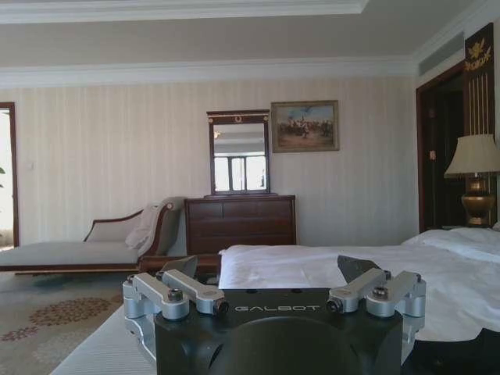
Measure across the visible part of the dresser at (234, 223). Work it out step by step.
Real size ≈ 113.5 cm
Opposite edges: (185, 226), (295, 221)
Apparent size = √((295 − 185)² + (226 − 221)²) = 110 px
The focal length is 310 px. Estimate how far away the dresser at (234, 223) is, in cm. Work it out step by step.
Distance from the camera = focal length × real size ÷ apparent size = 310 × 113.5 ÷ 110 = 319.9 cm
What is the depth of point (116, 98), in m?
3.662
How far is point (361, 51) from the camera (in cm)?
349.8
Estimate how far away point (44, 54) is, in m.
3.272
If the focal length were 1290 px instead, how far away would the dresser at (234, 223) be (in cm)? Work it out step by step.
Distance from the camera = focal length × real size ÷ apparent size = 1290 × 113.5 ÷ 110 = 1331.0 cm
